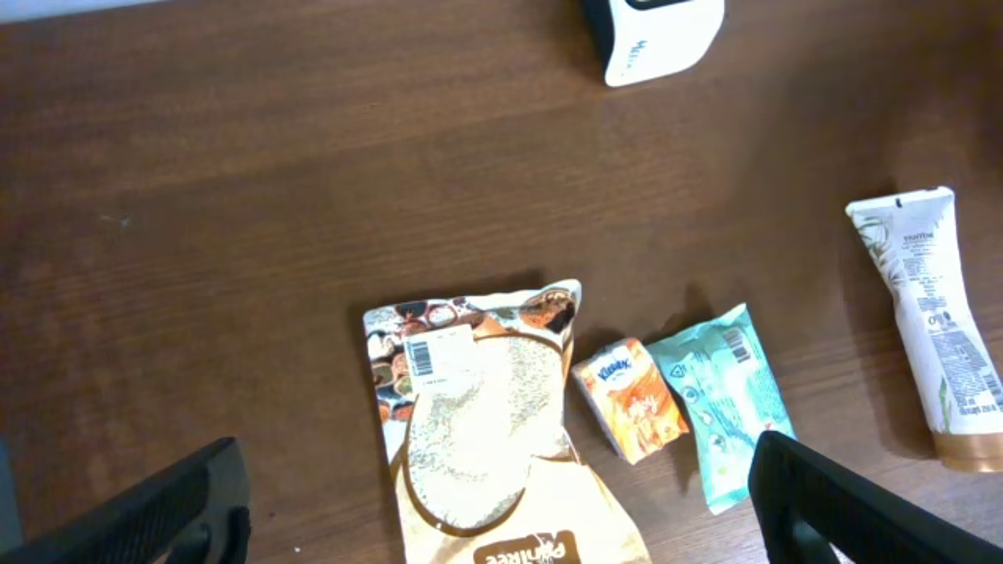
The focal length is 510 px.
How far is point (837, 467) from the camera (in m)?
0.077
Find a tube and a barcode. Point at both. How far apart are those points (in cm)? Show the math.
Tube: pixel (903, 221), depth: about 39.8 cm
Barcode: pixel (732, 336), depth: about 36.2 cm
Gap in the image plane: about 17.6 cm
Depth gap = 39.8 - 36.2 = 3.6 cm
Distance = sqrt(gap in the image plane^2 + depth gap^2) = sqrt(17.6^2 + 3.6^2) = 18.0 cm
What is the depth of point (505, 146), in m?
0.401
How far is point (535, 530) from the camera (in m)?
0.337
